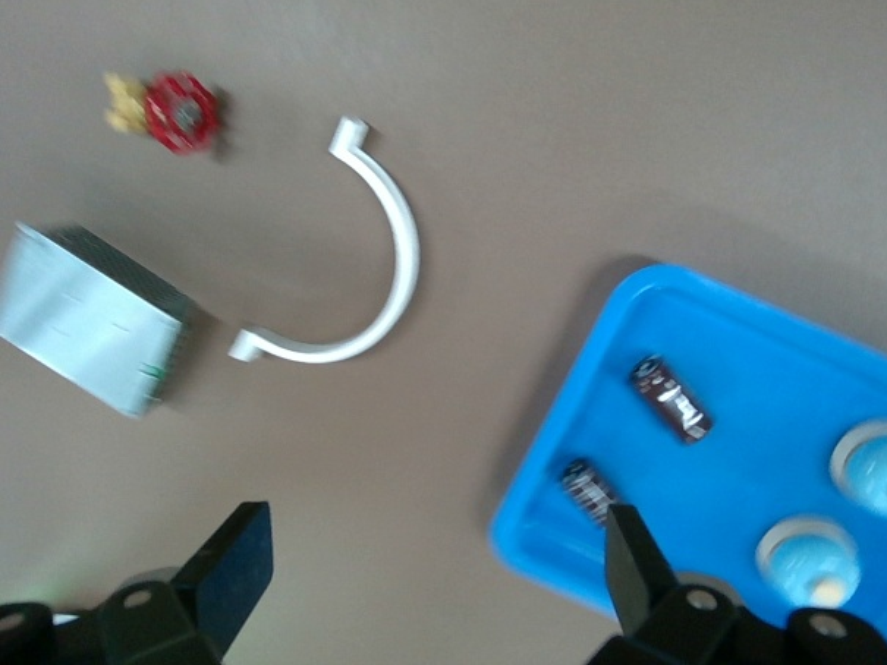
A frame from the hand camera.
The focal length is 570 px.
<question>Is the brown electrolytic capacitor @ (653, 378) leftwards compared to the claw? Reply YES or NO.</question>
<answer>NO</answer>
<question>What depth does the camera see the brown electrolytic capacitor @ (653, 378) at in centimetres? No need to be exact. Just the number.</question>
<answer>39</answer>
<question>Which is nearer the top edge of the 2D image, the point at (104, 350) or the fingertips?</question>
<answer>the point at (104, 350)</answer>
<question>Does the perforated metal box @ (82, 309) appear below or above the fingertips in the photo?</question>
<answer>above</answer>
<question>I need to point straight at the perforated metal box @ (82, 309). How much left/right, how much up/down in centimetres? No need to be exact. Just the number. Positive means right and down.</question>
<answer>-28, -5</answer>
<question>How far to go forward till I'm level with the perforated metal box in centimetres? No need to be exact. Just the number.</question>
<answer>26</answer>
